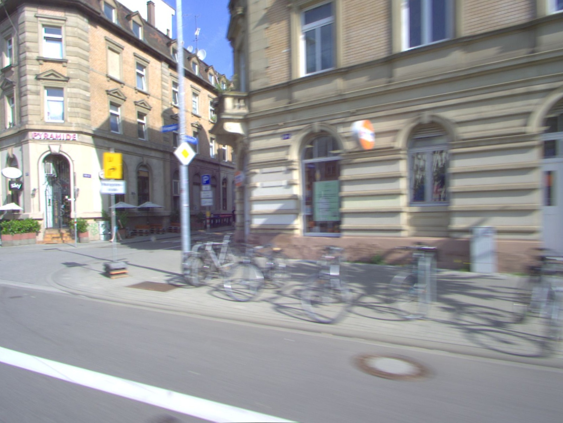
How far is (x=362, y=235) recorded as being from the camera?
32.0 feet

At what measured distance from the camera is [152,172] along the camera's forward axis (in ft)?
83.5

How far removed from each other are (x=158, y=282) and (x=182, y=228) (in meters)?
19.3

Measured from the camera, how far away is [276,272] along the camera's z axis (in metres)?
7.04

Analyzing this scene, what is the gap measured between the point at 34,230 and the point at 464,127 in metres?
20.9

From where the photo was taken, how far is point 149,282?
7.67 metres

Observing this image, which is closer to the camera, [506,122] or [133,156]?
[506,122]

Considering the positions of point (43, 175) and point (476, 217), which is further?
point (43, 175)

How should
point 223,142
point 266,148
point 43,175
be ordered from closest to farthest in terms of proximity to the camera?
point 266,148, point 223,142, point 43,175

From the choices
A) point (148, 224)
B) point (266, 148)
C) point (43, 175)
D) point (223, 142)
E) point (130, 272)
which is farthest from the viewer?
point (148, 224)

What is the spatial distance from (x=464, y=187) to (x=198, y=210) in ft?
84.3

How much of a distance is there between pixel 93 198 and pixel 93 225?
1.59 metres

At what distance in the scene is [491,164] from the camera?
8281 millimetres

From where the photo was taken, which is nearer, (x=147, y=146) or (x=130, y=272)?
(x=130, y=272)

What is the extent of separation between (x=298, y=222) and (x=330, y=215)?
1.04 meters

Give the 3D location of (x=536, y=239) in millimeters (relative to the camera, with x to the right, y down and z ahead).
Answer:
(5538, 582, 7891)

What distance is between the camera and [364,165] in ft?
31.8

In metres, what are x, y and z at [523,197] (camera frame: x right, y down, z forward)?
(5.33, -0.29, 8.02)

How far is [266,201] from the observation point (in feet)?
37.0

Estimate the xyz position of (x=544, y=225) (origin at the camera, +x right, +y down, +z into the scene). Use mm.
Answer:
(5914, 305, 8208)

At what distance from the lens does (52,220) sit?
2033cm

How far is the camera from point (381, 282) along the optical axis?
735 cm

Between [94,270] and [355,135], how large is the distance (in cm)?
784
